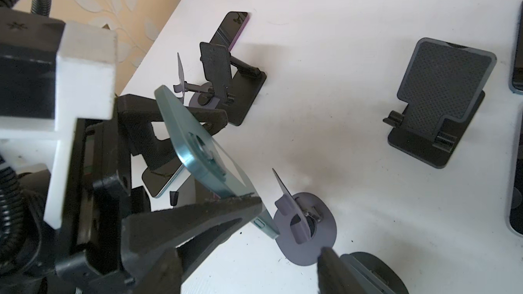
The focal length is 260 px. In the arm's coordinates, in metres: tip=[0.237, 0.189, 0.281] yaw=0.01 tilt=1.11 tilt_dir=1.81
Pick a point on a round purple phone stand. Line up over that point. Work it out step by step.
Round purple phone stand: pixel (303, 233)
Spot straight below the gripper: (349, 292)
Offset right in the picture ≈ -0.041 m
Offset up in the picture ≈ 0.061 m
Picture right, in the arm's axes = (cos(yaw), sin(yaw)) = (cos(0.01), sin(0.01)) = (1.000, 0.010)
Picture up, in the arm's axes = (-sin(yaw), cos(yaw)) = (-0.010, 1.000)
Move = offset right × picture right + offset up × picture up = -0.041 × (1.000, 0.010) + 0.061 × (-0.010, 1.000) = (-0.042, 0.061) m
Goal = tip + move = (0.237, 0.189) + (-0.042, 0.061) = (0.195, 0.250) m
Length of the move = √((-0.042)² + 0.061²) = 0.074 m
Lined up already (within 0.02 m)? 0.074 ≥ 0.02, so no
